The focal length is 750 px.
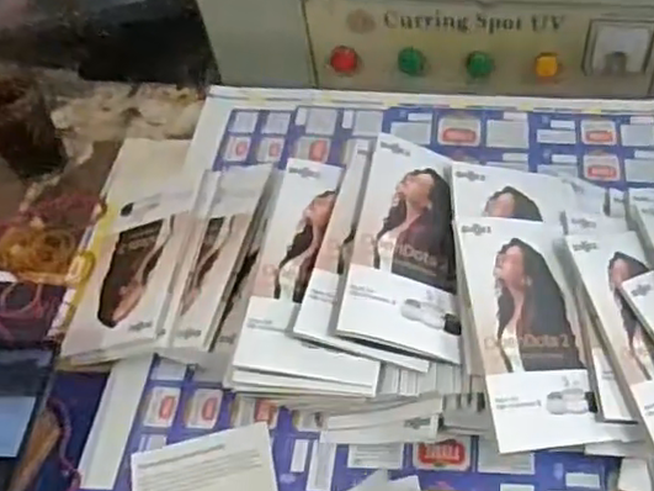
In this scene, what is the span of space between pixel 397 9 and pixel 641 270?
15.45 inches

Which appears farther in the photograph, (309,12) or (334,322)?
(309,12)

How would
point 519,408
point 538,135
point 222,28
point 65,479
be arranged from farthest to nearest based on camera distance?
point 222,28, point 538,135, point 65,479, point 519,408

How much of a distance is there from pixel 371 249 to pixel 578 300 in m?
0.163

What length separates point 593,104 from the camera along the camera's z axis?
0.776 m

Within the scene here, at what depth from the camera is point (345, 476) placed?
0.585 m

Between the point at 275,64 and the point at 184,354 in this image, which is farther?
the point at 275,64

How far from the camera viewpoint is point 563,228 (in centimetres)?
59.3

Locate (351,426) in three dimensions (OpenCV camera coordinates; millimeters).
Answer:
(22, 143, 605)

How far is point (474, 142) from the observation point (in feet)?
2.500

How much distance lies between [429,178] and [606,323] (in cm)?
18.1

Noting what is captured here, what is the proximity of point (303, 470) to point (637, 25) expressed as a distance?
22.02 inches

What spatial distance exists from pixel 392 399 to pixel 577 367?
0.137m

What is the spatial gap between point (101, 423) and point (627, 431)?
0.404m

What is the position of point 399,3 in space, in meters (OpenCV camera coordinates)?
(0.079, -0.257, 0.794)

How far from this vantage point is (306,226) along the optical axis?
0.600 m

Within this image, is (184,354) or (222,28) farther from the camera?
(222,28)

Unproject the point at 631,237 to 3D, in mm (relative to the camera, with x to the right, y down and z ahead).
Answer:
(253, -6, 595)

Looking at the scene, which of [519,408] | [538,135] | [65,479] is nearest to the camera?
[519,408]

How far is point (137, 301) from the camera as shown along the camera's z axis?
2.172ft

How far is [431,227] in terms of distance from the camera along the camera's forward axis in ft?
1.920

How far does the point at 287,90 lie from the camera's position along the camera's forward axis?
2.773 ft

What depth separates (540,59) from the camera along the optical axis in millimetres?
805
